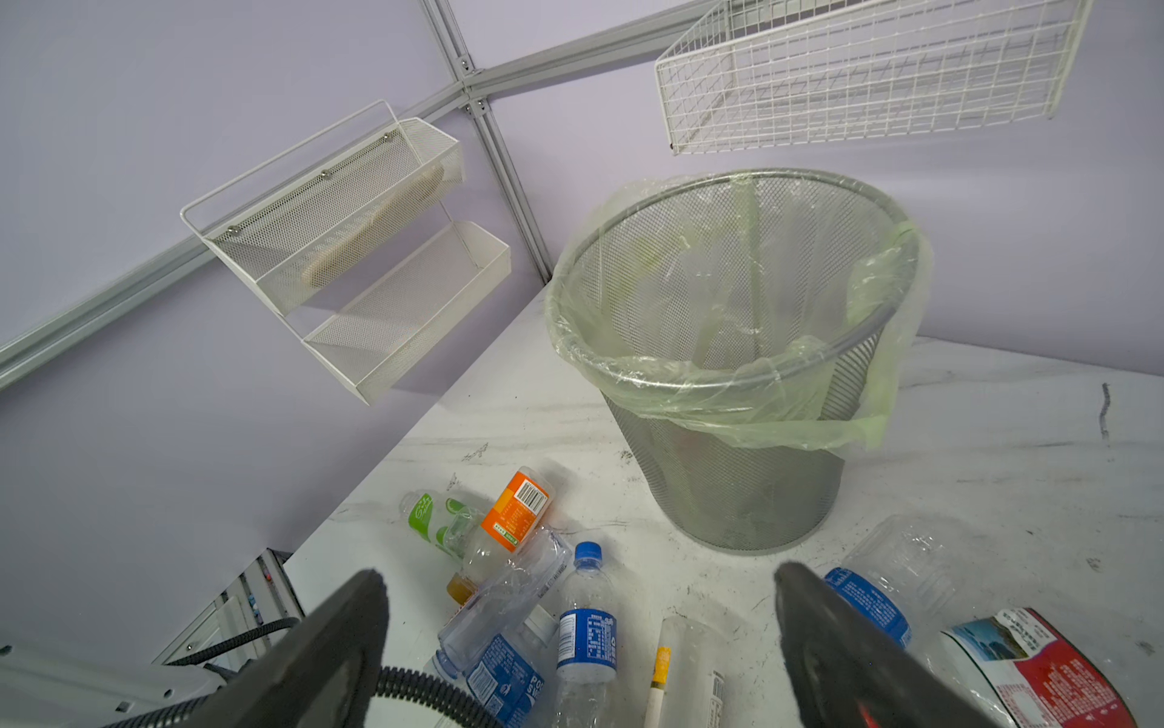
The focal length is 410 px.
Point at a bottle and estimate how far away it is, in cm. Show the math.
Pixel: (588, 625)
Edge pixels: (559, 634), (616, 637)
Apparent size = √((616 − 559)² + (637 − 634)²) = 57 px
Actual size ≈ 5.3 cm
Distance = focal length × actual size ÷ apparent size = 410 × 5.3 ÷ 57 = 38.1 cm
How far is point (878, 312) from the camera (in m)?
0.231
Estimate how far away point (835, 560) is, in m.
0.400
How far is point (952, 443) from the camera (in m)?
0.436
